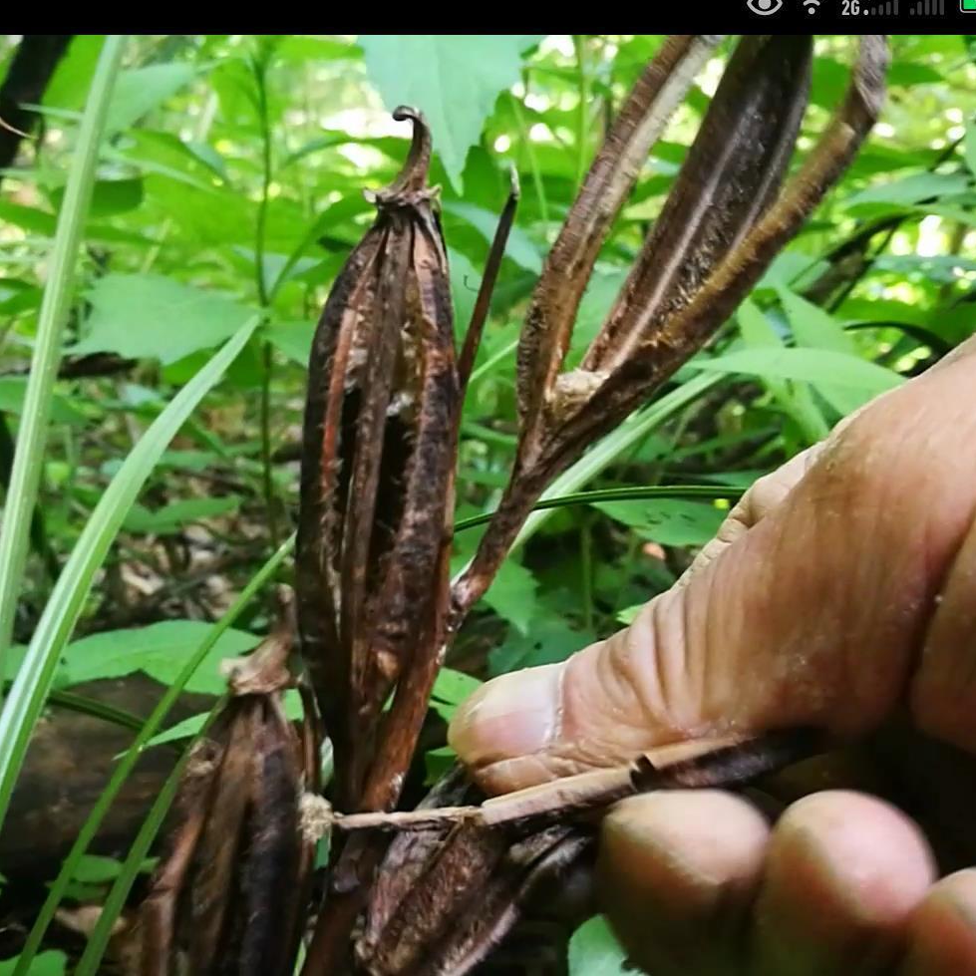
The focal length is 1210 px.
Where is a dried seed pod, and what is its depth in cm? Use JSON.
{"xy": [377, 471], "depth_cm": 14.4}
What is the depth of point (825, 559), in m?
0.162
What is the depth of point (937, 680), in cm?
15.9
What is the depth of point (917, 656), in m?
0.160
